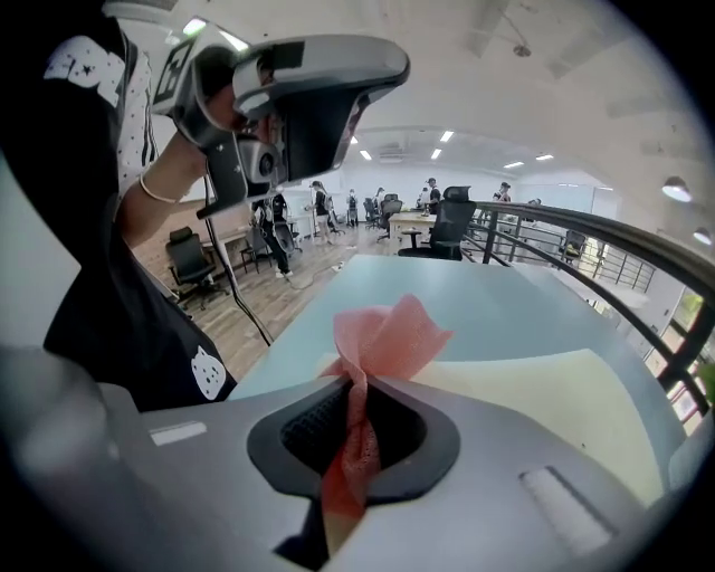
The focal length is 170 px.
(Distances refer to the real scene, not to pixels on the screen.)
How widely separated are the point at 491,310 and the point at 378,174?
262.55 inches

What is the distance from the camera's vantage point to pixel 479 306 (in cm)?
32.0

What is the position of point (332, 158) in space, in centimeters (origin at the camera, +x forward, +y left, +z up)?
(12.5, 2.0, 11.7)

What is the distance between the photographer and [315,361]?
0.230 meters

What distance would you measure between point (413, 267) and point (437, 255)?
4.558ft

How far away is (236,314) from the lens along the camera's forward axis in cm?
172.1

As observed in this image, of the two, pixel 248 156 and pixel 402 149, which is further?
pixel 402 149

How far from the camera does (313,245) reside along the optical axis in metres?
4.212

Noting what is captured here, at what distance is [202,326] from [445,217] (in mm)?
2986

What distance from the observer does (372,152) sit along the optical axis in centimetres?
502.8

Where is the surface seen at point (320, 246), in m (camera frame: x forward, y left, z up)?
(4.065, 0.870, 1.104)

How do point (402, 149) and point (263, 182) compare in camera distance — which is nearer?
point (263, 182)

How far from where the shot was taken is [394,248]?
218.4cm

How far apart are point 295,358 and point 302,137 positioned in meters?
0.267

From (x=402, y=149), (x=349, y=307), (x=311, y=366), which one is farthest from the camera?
(x=402, y=149)

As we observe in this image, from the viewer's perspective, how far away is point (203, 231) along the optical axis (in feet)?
7.363

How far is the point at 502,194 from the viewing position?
9.084ft
